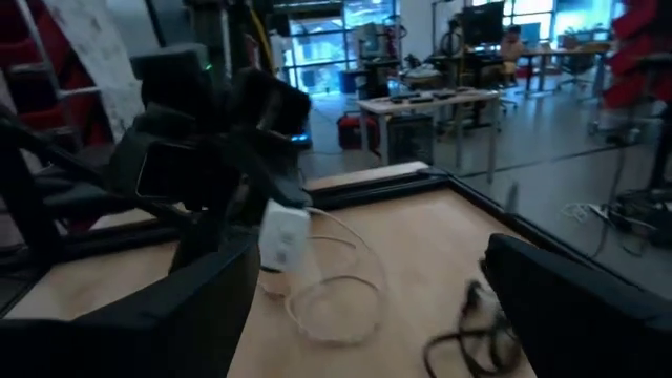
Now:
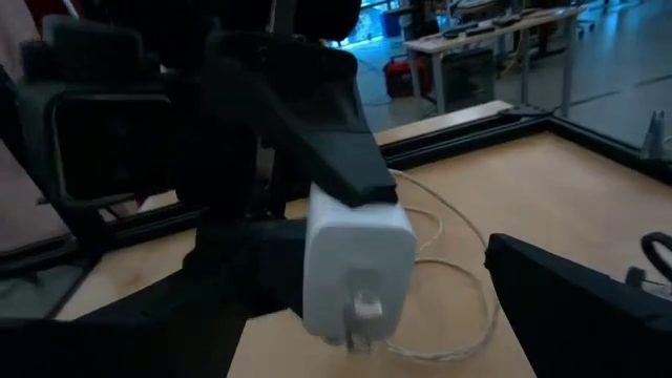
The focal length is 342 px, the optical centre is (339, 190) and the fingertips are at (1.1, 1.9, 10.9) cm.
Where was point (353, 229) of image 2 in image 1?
[285, 214]
